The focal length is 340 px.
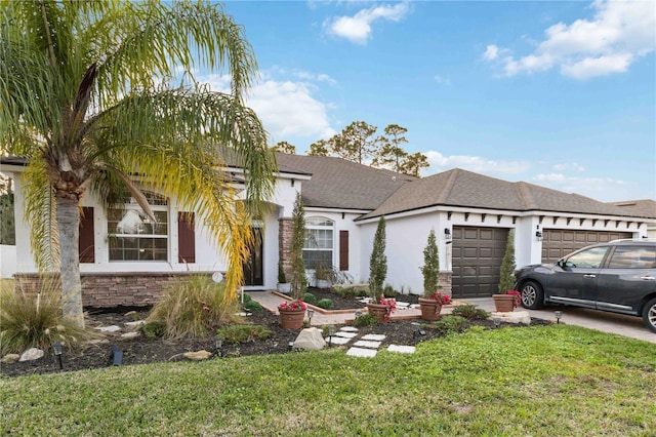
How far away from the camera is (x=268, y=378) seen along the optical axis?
3.84m

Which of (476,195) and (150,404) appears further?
(476,195)

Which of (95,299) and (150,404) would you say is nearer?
(150,404)

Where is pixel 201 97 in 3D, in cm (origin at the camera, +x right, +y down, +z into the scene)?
(-191, -181, 519)

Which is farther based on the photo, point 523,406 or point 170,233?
point 170,233

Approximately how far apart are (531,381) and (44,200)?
8.43 m

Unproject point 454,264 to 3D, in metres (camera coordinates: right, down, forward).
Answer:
(3.80, 1.37, 10.34)

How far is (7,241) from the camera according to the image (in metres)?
14.8

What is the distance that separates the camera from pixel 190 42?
498 cm

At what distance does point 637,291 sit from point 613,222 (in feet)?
19.8

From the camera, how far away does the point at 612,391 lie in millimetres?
3711

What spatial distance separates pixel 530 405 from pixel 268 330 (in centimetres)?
391

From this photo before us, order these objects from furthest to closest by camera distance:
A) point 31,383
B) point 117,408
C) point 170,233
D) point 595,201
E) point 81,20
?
point 595,201 → point 170,233 → point 81,20 → point 31,383 → point 117,408

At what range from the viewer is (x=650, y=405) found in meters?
3.34

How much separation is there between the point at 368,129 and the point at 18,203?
22700 mm

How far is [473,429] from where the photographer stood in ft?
9.26

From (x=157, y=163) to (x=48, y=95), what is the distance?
5.35 ft

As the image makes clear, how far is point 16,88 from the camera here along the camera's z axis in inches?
153

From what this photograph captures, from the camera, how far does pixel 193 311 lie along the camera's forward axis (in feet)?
19.4

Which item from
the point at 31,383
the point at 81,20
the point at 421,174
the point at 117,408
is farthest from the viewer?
the point at 421,174

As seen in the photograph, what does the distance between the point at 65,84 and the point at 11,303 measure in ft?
10.5

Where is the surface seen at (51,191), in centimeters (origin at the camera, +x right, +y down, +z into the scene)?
(-513, -50, 639)

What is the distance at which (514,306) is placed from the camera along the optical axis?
8328 mm
